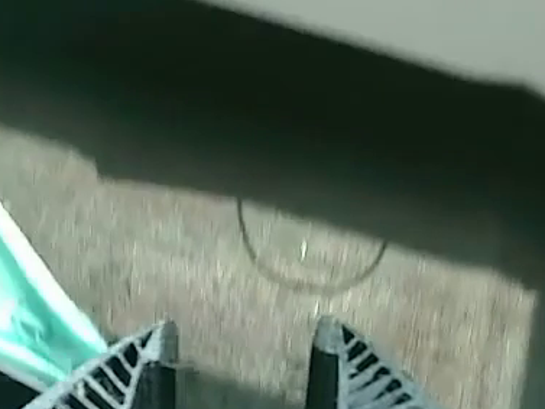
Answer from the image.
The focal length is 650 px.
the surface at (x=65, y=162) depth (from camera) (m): 0.421
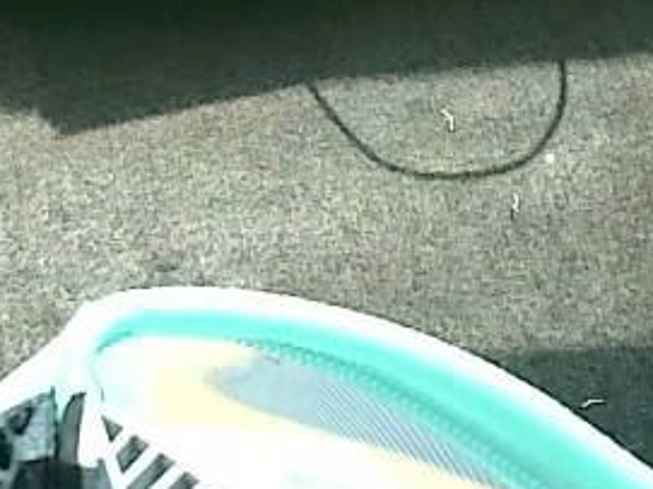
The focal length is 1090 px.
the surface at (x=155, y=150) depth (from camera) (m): 0.298
